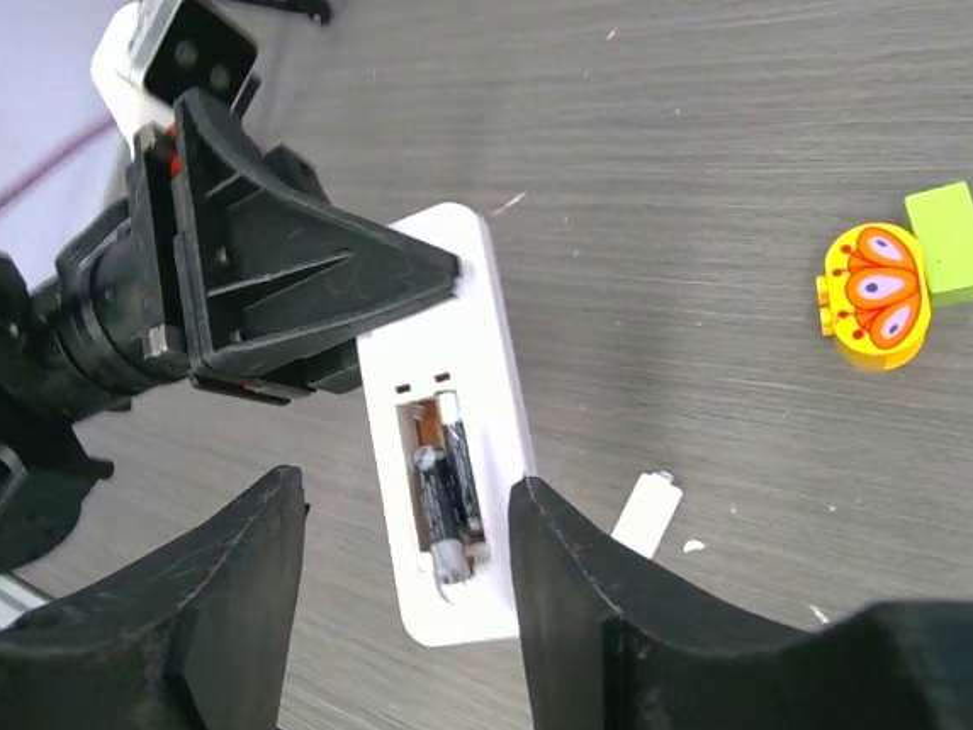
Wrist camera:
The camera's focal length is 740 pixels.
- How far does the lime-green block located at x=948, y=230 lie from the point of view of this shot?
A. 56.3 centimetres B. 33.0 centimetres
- B
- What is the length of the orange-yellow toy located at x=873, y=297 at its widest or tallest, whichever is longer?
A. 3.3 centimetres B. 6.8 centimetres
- B
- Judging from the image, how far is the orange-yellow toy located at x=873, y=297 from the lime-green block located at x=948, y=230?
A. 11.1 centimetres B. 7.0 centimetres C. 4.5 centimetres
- C
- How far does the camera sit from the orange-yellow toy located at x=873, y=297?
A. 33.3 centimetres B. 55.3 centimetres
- A
